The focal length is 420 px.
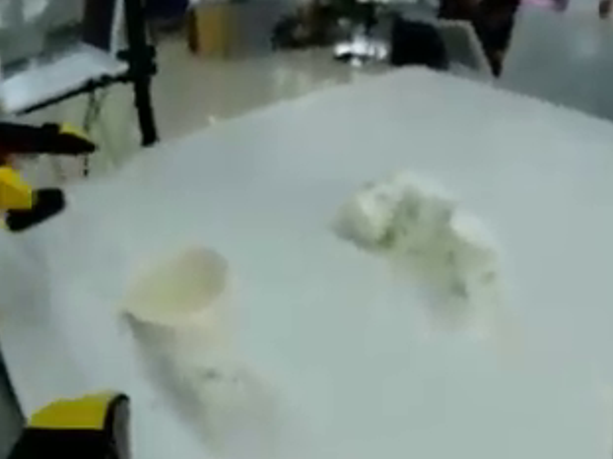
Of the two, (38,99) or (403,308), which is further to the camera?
(38,99)

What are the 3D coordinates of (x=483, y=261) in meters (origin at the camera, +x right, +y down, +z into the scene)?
(0.136, 0.025, 0.302)

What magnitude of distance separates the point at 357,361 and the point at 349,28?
5.29 meters

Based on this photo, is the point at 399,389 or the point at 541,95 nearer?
the point at 399,389

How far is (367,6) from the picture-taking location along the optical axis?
184.83 inches

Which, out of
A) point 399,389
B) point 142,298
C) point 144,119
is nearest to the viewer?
point 142,298

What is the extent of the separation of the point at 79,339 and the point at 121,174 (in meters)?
0.34

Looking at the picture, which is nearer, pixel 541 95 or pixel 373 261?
pixel 373 261

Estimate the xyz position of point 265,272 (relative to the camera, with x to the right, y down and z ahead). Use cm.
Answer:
(-4.1, 4.2, 40.8)

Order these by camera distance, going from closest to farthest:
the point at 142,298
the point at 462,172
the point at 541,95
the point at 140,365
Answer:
the point at 142,298 < the point at 140,365 < the point at 462,172 < the point at 541,95

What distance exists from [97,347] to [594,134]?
0.96 metres

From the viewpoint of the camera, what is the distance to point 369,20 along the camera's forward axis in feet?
15.69

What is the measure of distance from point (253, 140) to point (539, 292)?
0.51 meters

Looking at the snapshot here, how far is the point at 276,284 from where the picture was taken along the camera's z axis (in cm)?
39.2

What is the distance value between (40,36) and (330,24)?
3.95 m

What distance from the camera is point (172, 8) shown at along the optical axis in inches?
192.21

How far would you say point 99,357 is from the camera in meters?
0.32

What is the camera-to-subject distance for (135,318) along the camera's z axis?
220 mm

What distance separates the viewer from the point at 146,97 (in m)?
0.78

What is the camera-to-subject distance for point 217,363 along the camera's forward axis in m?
0.25

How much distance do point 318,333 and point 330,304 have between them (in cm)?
3.6

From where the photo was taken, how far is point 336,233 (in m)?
0.46

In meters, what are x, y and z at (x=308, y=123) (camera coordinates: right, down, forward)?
(0.001, -0.197, 0.760)
